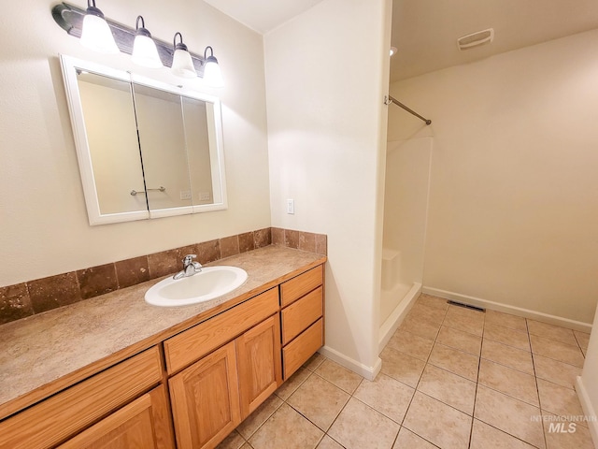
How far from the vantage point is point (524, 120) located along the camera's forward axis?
6.57 feet

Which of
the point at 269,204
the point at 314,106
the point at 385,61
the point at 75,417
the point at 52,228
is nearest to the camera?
the point at 75,417

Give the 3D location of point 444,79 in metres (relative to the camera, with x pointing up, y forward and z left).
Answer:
(1.41, 2.28, -1.41)

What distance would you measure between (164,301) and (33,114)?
92 cm

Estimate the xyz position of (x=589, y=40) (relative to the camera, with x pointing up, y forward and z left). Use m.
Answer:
(1.35, 1.73, -2.13)

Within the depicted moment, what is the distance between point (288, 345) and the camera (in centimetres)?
145

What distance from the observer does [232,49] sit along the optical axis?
1572mm

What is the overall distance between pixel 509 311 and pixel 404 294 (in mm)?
943

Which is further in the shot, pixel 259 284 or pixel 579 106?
pixel 579 106

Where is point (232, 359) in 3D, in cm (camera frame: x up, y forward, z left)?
(-64, 111, 31)

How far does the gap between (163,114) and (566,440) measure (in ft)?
8.90

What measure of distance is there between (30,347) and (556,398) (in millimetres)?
2574

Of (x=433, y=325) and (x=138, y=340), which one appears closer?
(x=138, y=340)

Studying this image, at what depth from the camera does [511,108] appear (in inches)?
80.1

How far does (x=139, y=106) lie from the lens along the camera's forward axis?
4.04 ft

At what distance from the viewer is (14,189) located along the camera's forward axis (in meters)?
0.92

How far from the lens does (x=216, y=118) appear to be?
4.99 feet

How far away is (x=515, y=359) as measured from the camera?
1715mm

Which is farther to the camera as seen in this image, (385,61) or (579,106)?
(579,106)

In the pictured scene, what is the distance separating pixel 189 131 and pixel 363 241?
1.27m

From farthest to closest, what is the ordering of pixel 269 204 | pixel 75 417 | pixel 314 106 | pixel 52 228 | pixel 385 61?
pixel 269 204
pixel 314 106
pixel 385 61
pixel 52 228
pixel 75 417

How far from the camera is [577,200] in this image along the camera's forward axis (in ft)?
6.23

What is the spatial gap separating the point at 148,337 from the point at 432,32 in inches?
99.1
